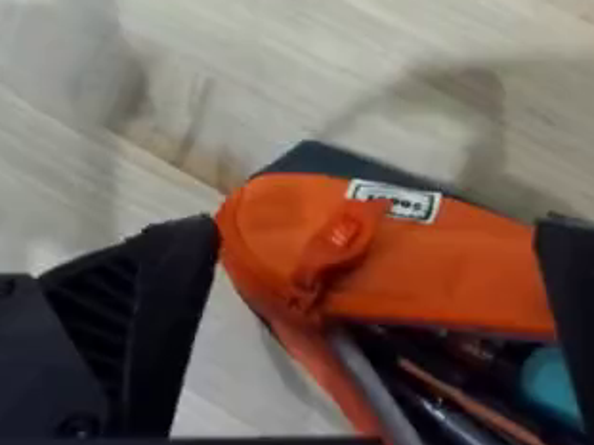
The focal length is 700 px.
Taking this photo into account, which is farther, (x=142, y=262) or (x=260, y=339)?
(x=260, y=339)

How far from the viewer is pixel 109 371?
0.13 m

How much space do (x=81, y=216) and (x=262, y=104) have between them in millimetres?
106

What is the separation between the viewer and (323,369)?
24.3 centimetres

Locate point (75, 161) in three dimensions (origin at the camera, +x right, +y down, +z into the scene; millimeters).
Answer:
(-106, -30, 350)

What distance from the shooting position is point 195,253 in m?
0.18

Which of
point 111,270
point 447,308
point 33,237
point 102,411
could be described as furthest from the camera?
point 33,237

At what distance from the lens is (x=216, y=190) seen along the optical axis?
33.6 cm

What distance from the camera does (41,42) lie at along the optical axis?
34.8 cm

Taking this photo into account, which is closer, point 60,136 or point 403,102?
point 403,102

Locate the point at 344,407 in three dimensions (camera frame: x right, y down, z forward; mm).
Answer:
(17, 65, 249)

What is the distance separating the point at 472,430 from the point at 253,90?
17.7 cm

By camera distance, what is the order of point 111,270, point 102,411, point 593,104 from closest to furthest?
point 102,411, point 111,270, point 593,104

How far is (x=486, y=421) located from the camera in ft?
0.92

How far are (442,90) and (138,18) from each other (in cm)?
14.7

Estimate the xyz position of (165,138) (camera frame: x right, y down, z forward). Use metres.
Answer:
(-0.062, -0.040, 0.338)

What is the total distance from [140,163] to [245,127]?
0.179 feet

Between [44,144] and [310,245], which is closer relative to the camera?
[310,245]

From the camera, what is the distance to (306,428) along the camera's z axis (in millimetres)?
339

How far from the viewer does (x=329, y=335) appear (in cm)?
23.7

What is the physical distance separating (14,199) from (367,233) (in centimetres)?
20.3

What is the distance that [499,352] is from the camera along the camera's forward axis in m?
0.28

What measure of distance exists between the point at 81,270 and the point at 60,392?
4.1 centimetres
